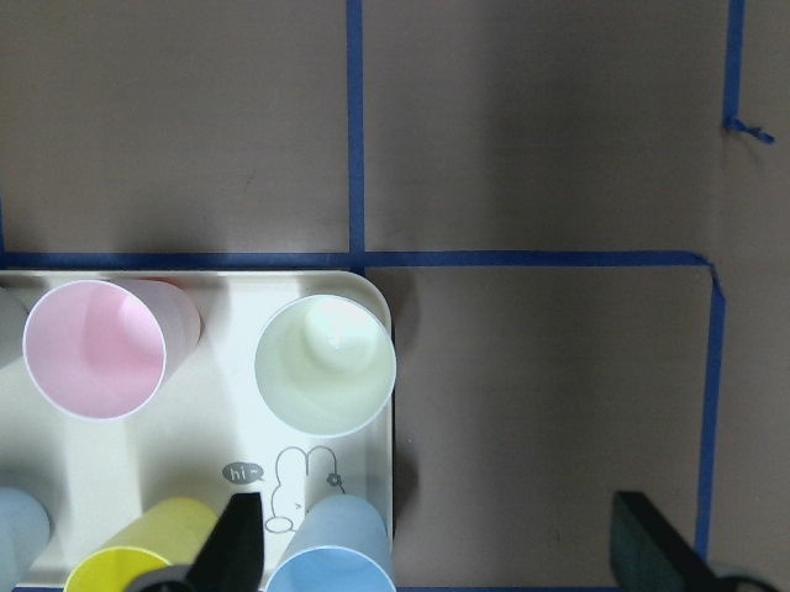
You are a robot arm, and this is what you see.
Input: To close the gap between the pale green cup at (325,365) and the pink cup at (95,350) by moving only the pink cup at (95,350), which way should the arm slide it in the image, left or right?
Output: right
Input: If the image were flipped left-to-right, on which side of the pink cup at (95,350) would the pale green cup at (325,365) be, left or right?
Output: left
